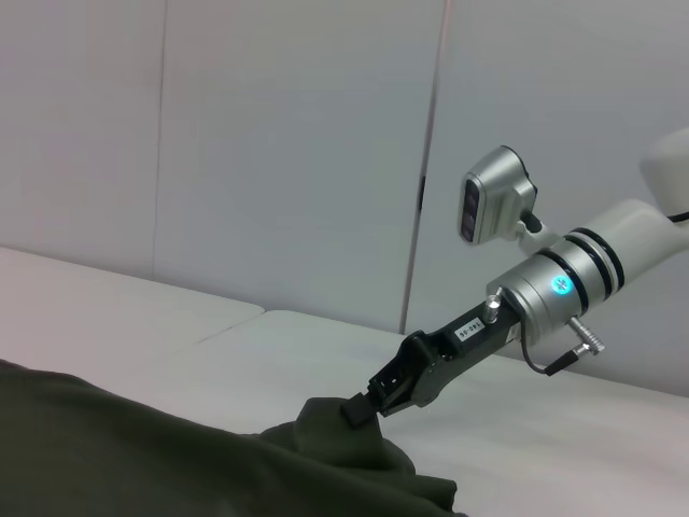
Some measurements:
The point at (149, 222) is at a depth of 950 mm.
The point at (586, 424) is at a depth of 609 mm.
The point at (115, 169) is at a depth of 953 mm.
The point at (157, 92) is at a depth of 905 mm.
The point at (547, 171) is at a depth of 733 mm.
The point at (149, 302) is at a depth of 847 mm.
